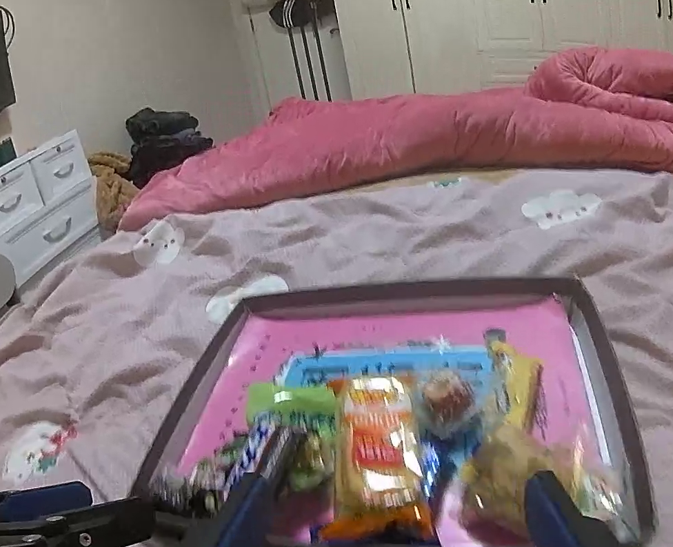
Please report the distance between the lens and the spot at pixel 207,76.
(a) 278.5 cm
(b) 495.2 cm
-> (a) 278.5 cm
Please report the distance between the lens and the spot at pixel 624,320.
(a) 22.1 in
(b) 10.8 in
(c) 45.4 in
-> (b) 10.8 in
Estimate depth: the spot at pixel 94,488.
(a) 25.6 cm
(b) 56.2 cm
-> (a) 25.6 cm
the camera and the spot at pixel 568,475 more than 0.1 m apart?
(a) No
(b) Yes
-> (b) Yes
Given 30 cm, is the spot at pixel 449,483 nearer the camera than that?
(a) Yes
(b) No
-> (a) Yes
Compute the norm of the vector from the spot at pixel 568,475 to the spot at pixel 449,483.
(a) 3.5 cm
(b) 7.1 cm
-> (b) 7.1 cm
